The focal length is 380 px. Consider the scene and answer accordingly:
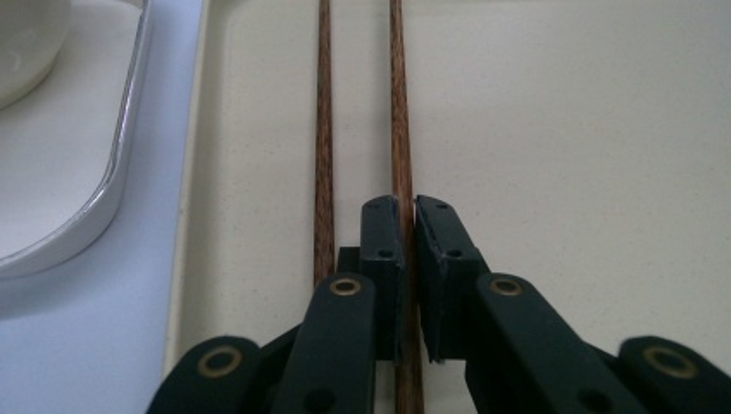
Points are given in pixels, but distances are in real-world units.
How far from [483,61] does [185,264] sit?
0.146 meters

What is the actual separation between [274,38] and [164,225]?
0.314 ft

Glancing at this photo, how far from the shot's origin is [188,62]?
156 millimetres

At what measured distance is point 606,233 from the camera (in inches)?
4.90

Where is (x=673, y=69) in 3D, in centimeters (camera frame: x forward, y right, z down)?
(17.4, 14.4, -6.4)

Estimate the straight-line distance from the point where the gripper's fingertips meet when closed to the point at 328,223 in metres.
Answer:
0.022

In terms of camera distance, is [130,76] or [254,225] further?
[130,76]

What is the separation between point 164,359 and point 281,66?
0.118m

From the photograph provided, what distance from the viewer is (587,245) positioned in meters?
0.121

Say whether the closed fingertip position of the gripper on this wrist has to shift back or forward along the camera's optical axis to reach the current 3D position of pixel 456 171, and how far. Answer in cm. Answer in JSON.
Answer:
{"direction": "forward", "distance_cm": 2.0}

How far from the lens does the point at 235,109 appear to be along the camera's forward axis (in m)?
0.141

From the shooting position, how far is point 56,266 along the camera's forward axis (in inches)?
4.24

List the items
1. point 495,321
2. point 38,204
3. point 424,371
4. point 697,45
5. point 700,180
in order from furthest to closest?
point 697,45 → point 700,180 → point 38,204 → point 424,371 → point 495,321

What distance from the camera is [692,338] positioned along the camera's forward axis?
0.353 feet

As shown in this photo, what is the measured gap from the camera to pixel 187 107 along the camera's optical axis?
0.470ft

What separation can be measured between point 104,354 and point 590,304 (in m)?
0.136

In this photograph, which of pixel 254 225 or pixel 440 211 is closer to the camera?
pixel 440 211

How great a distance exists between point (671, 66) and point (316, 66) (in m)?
0.166

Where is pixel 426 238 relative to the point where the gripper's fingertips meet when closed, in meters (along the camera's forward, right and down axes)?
(-0.028, 0.004, 0.000)

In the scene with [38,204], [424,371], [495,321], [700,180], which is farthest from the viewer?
[700,180]

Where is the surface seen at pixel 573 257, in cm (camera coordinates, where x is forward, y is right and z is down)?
(11.9, 6.6, 1.6)

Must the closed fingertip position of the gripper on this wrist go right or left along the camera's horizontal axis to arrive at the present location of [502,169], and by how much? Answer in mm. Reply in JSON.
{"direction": "right", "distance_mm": 40}

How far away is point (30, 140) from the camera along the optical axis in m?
0.127

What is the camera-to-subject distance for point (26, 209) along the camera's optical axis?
11.4cm

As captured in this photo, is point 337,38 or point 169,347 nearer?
point 169,347

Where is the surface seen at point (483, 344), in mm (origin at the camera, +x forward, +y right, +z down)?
(65, 20, 24)

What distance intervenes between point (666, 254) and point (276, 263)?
0.125 meters
